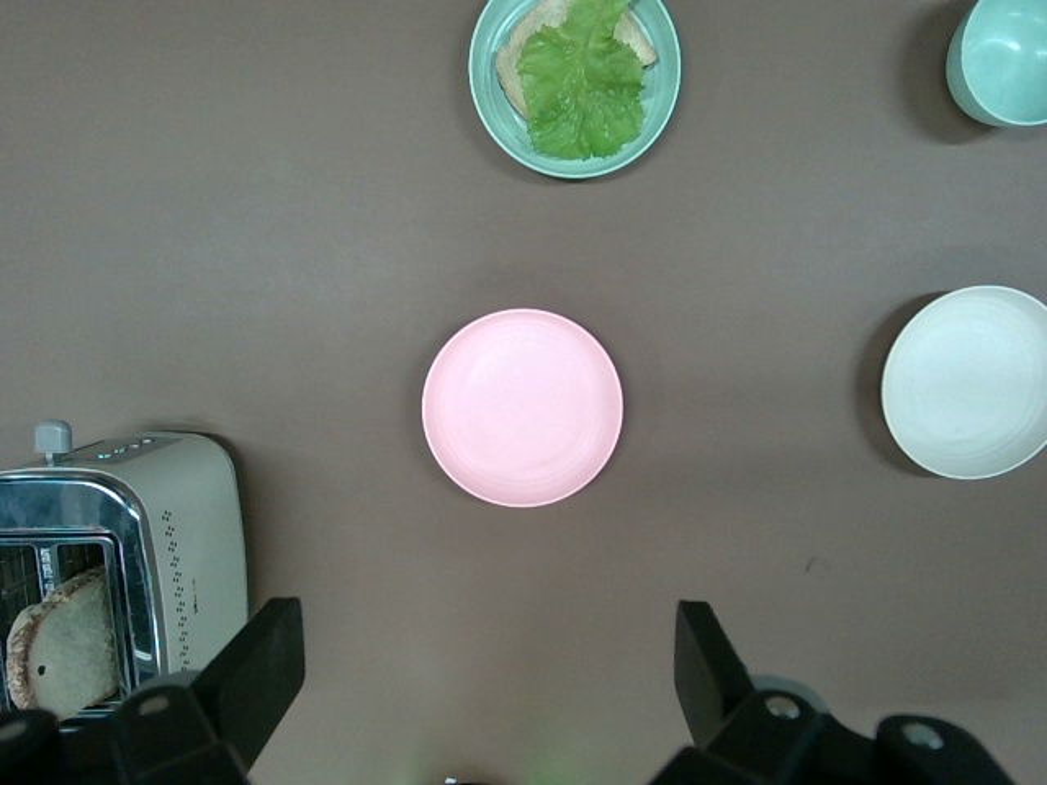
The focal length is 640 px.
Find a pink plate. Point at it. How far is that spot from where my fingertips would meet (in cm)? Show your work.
Where the fingertips would meet: pixel (488, 639), depth ≈ 16.4 cm
Pink plate: pixel (524, 408), depth ≈ 64.8 cm
Forward = object depth − fingertip depth = 64.8 − 16.4 = 48.4 cm
Right of the fingertips ≈ 0.6 cm
Down from the fingertips ≈ -5.4 cm
Straight-line distance = √(forward² + right² + down²) = √(48.4² + 0.6² + (-5.4)²) = 48.7 cm
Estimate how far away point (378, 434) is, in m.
0.65
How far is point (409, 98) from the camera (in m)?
0.61
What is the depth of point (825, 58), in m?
0.61
